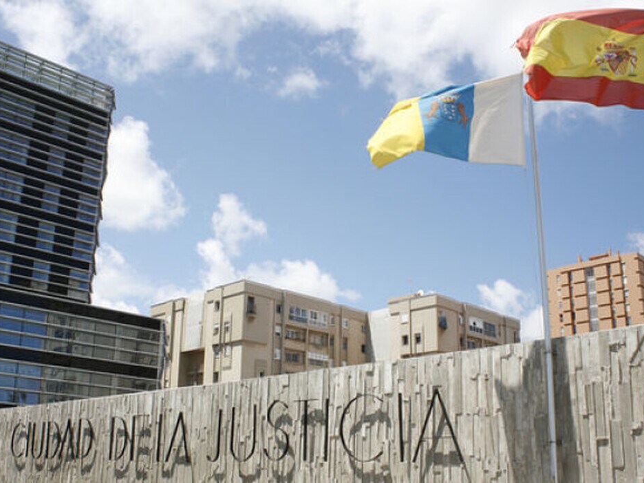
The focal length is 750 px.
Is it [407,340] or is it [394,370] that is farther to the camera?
[407,340]

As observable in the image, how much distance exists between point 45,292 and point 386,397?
184ft

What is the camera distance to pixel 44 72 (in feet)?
224

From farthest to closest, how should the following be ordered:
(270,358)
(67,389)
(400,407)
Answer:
(270,358) > (67,389) > (400,407)

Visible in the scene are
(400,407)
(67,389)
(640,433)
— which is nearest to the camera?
(640,433)

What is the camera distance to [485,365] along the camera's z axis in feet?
30.3

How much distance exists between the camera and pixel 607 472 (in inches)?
306

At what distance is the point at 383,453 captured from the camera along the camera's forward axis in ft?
32.9

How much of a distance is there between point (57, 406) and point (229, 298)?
4615 centimetres

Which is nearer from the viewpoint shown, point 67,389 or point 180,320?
point 67,389

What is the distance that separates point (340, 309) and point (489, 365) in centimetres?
6034

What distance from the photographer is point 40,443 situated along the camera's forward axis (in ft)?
52.2

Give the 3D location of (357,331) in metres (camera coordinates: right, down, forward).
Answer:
(3.33, 8.44, 70.93)

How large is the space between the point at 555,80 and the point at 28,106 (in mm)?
64169

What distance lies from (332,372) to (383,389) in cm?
105

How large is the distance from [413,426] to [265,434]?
9.38 feet

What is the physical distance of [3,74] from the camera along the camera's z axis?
6451cm

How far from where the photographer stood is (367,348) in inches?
2825

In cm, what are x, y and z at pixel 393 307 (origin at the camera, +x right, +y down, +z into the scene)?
(663, 613, 6972)

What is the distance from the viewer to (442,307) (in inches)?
2641

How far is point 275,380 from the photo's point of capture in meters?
11.9

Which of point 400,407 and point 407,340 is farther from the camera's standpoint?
point 407,340

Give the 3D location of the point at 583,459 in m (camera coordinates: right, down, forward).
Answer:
(2.76, 2.29, 7.98)
